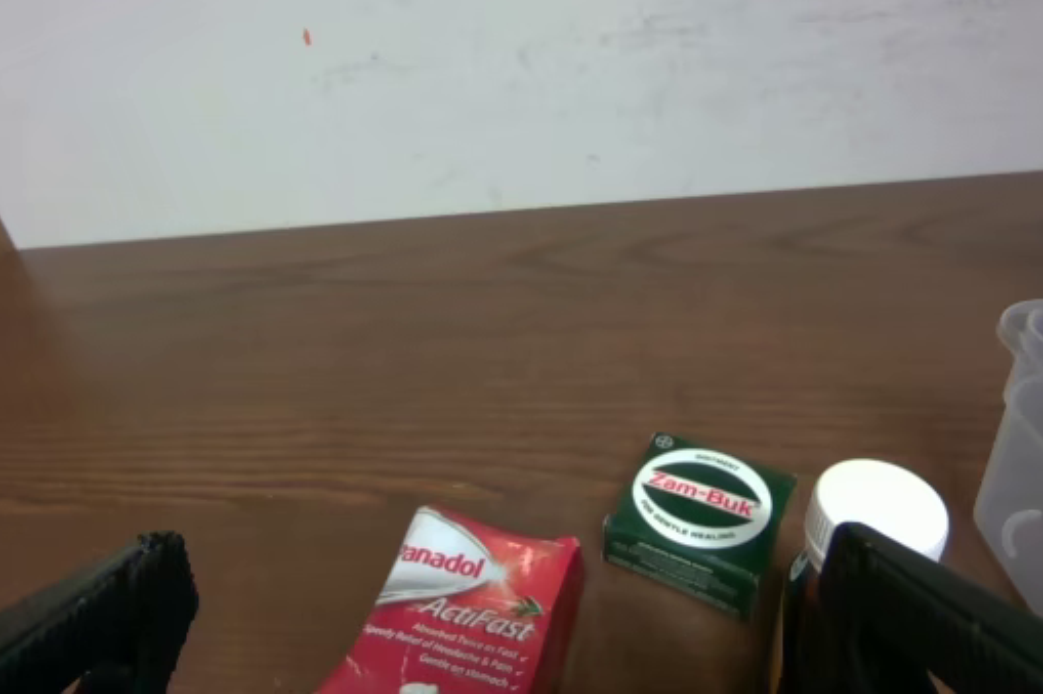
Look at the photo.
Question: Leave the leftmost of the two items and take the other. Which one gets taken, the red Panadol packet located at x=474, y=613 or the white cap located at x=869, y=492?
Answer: The white cap.

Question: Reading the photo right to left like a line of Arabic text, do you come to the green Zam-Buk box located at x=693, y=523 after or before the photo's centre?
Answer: Before.

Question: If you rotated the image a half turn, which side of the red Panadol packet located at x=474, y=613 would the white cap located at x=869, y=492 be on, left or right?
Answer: Left.

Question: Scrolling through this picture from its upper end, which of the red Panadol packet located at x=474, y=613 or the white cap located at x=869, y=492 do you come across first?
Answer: The white cap.

